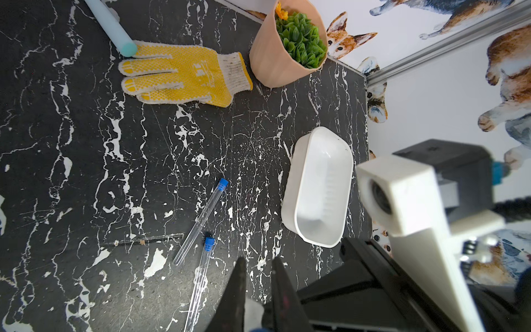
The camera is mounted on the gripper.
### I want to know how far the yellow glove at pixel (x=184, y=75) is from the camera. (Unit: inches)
12.9 in.

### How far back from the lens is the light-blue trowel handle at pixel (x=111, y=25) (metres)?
0.272 m.

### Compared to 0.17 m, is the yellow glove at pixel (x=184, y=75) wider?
Nope.

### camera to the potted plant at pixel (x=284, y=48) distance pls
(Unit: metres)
0.312 m.

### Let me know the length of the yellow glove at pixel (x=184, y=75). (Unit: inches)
9.1 in.

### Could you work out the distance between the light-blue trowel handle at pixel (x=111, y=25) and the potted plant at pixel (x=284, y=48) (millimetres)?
263 mm.

